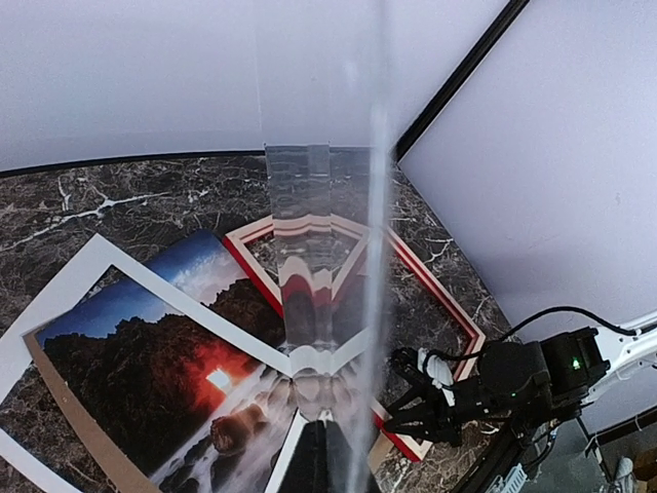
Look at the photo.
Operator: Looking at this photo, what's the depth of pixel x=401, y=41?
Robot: Approximately 642 mm.
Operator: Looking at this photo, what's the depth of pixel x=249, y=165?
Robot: Approximately 659 mm.
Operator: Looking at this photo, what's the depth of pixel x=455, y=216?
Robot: Approximately 926 mm.
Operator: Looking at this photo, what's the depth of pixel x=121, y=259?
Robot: Approximately 420 mm.
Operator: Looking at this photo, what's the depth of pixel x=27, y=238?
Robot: Approximately 359 mm.
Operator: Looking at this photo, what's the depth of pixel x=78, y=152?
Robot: Approximately 465 mm.
